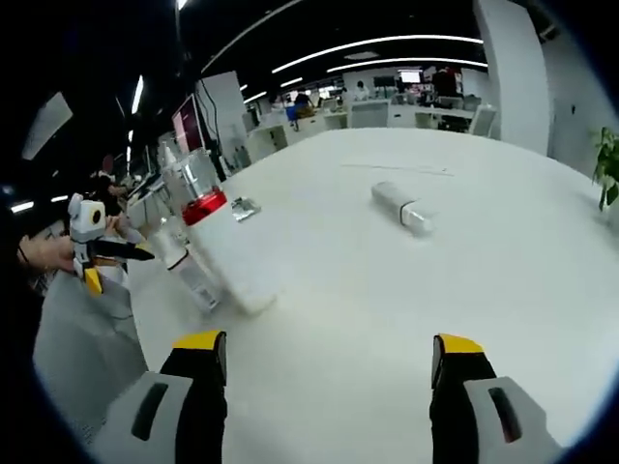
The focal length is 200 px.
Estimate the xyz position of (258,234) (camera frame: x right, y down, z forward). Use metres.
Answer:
(-0.104, -0.011, 0.328)

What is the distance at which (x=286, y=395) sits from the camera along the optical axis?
0.130 meters

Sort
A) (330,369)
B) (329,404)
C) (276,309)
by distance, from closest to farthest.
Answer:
1. (329,404)
2. (330,369)
3. (276,309)

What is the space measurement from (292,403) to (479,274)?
0.734ft

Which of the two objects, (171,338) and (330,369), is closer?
(330,369)

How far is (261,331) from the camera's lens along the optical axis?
0.185 metres

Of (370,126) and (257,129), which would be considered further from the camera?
(257,129)

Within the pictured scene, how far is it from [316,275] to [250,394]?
148mm

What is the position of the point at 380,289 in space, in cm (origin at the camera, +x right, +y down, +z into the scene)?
(6.0, 4.9, 19.7)

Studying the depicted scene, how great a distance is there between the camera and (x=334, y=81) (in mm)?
4382

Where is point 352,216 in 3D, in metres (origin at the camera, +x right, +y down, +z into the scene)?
(0.048, -0.039, 0.312)

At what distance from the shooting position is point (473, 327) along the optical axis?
0.441 ft

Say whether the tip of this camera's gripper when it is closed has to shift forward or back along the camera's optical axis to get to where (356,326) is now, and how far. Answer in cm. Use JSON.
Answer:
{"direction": "forward", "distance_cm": 4.4}

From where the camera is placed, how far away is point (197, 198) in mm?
128

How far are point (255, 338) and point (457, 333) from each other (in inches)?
7.50

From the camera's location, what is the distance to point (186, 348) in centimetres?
7.2

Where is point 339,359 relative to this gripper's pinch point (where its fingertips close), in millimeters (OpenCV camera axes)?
(4, 43, 22)

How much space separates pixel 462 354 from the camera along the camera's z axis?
0.217 ft

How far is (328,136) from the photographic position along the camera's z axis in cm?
91.1

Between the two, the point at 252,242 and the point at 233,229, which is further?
the point at 252,242

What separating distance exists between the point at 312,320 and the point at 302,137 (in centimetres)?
305.2

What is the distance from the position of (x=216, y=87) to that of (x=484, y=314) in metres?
5.330

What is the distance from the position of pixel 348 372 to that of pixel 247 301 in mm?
114

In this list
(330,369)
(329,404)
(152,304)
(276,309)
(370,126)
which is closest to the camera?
(329,404)

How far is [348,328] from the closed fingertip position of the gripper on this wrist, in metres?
0.052

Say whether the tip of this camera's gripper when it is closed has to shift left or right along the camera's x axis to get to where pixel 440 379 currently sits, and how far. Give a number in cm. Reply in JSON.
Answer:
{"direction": "right", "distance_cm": 3.8}

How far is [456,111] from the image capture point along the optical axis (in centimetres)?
184.5
